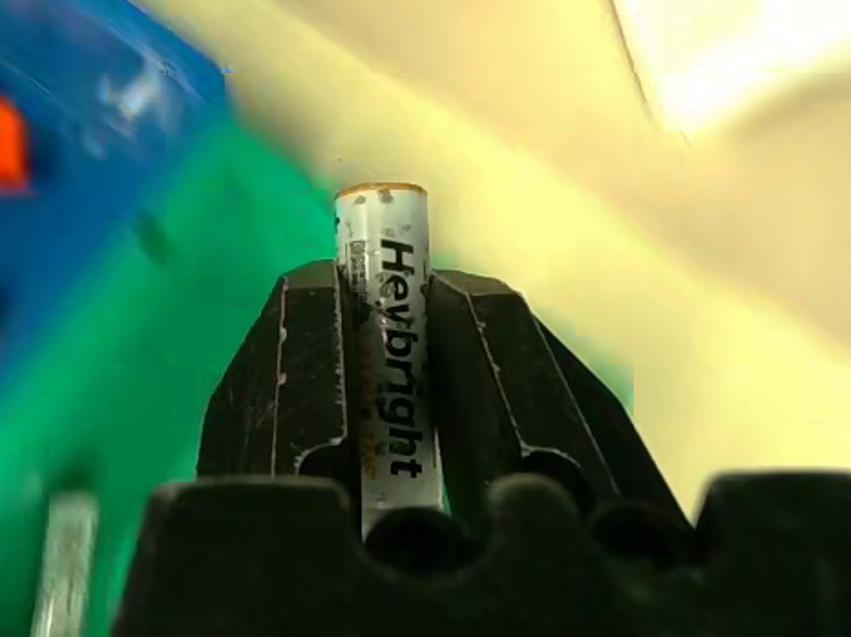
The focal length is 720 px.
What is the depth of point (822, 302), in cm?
26.5
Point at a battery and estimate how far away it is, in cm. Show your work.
Position in the image: (72, 528)
Edge pixels: (40, 593), (86, 601)
Span in pixels = √((86 − 40)² + (601 − 593)²) = 47 px
Physical span ≈ 1.1 cm
Depth = focal length × physical span / span in pixels = 720 × 1.1 / 47 = 16.9 cm
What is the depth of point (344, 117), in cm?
24.7
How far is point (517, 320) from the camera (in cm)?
8.1
